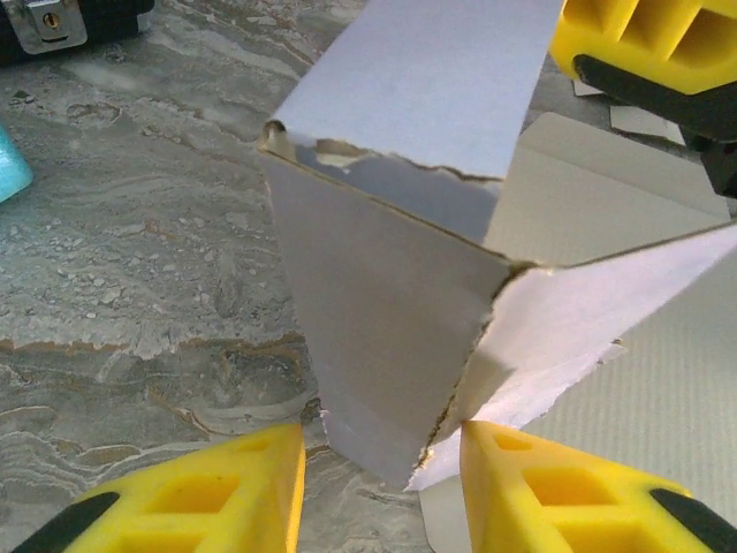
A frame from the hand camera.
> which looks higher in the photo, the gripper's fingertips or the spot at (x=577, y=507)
The gripper's fingertips.
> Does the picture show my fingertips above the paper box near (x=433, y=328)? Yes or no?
No.
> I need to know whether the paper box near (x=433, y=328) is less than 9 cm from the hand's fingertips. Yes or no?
Yes.
